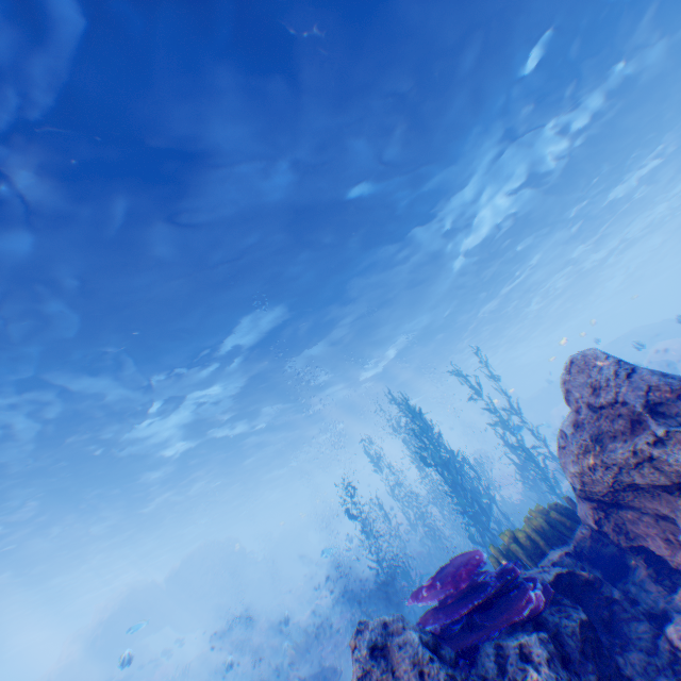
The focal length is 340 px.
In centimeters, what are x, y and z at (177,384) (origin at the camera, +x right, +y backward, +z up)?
(-724, -1509, -196)

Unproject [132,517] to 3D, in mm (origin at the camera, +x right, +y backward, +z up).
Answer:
(-16476, -26969, -14032)

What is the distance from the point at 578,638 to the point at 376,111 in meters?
10.9

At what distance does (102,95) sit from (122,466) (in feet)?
61.7

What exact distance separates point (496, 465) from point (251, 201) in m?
30.9

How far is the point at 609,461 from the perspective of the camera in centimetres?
404

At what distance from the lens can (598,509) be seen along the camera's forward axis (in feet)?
14.6

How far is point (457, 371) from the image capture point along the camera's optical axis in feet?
52.4

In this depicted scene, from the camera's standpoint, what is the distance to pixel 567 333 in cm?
6172

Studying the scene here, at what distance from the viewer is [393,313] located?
1984 cm

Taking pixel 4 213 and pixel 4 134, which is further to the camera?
pixel 4 213

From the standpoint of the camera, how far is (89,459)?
16625 mm

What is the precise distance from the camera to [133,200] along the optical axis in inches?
317

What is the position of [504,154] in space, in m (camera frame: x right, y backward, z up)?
(6.39, -13.23, 7.21)

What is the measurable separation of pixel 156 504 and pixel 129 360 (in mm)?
20741

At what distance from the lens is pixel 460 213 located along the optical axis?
49.1 feet

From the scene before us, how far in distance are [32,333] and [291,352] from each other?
10204mm

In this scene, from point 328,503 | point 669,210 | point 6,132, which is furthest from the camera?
point 328,503

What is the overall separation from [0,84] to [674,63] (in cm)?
2181

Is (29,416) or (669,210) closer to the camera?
(29,416)

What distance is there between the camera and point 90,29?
562 cm

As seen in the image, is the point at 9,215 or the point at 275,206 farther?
the point at 275,206

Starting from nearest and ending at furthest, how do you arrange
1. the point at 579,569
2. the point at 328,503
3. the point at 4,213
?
the point at 579,569, the point at 4,213, the point at 328,503
